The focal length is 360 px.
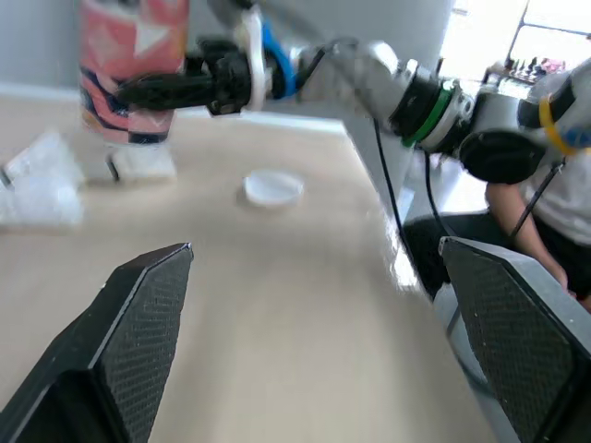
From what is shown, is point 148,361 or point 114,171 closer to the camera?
point 148,361

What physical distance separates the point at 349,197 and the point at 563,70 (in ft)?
0.760

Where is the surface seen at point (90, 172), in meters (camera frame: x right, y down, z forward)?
(-0.224, -0.054, 0.393)

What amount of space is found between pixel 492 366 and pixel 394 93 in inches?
12.24

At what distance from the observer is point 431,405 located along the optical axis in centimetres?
20.0

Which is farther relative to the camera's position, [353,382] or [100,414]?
[353,382]

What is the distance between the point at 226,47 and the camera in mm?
330

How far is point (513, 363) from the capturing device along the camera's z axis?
0.228ft

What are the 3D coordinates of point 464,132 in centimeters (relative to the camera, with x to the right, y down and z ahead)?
(16.0, -8.5, 34.3)

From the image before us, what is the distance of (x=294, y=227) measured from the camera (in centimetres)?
35.1

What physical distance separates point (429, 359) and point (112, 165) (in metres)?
0.358

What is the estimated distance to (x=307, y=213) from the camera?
37.8 centimetres

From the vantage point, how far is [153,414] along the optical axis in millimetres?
73

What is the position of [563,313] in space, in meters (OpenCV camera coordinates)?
(0.046, 0.016, 0.062)

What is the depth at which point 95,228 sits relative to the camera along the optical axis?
12.12 inches

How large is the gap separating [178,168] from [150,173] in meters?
0.035

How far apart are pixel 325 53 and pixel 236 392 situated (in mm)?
306

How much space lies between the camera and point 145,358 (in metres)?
0.070

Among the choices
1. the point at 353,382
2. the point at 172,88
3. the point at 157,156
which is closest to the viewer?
the point at 353,382

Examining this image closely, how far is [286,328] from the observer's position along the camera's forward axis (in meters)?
0.237

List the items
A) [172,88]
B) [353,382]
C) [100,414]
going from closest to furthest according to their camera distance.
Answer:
1. [100,414]
2. [353,382]
3. [172,88]

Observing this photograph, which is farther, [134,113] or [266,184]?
[266,184]

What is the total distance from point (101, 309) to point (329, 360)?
0.582ft
